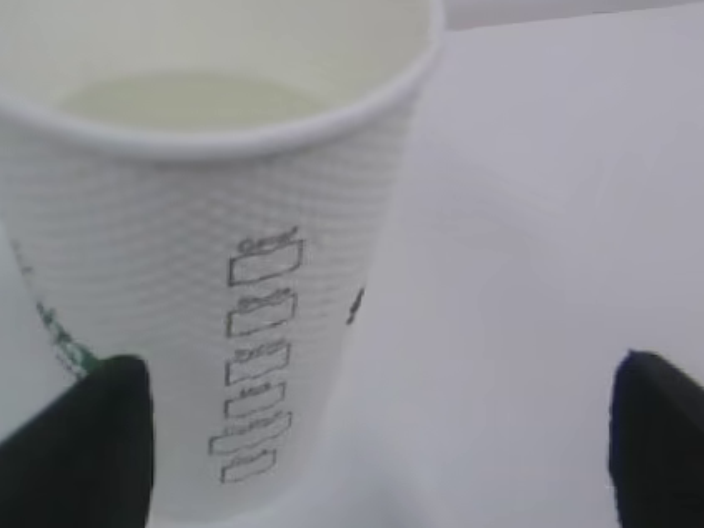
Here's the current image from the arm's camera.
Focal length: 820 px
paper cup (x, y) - (183,185)
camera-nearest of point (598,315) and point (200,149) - Point (200,149)
